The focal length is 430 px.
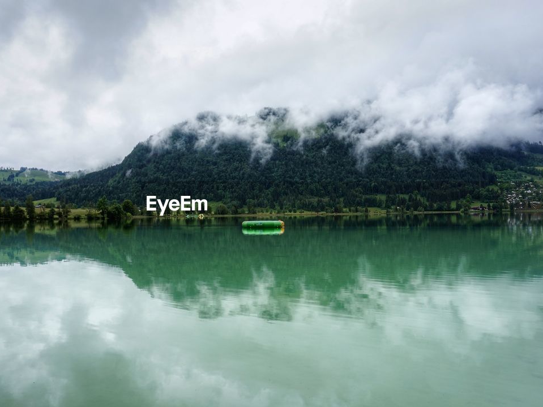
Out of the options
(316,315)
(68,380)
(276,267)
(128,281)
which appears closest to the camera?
(68,380)

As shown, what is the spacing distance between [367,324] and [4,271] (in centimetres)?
2946

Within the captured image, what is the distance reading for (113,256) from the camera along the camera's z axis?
4383 centimetres

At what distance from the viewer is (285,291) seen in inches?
958

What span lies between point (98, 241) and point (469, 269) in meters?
50.6

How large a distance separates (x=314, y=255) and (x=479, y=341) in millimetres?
26824

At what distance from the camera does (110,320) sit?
18319mm

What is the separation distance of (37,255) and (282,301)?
34.4 meters

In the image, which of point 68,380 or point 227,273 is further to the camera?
point 227,273

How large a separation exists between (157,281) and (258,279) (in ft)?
22.3

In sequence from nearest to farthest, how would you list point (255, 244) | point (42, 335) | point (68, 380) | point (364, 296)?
point (68, 380), point (42, 335), point (364, 296), point (255, 244)

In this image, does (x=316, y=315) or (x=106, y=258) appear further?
(x=106, y=258)

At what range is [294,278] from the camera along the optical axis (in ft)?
93.7

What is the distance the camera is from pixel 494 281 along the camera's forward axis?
1075 inches

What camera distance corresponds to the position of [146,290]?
25.3 m

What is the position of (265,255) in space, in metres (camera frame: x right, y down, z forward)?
(-0.65, 5.11, 42.69)

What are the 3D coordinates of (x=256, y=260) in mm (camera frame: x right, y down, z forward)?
(-1349, 5088, 38627)

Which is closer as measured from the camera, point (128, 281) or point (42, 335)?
point (42, 335)

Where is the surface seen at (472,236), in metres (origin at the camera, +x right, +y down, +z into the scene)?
(28.06, 4.70, 62.60)

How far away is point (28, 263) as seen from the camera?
37.8 m

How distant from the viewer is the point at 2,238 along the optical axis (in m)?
70.1

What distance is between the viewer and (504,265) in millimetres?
34177

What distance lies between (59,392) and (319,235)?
61.7 m
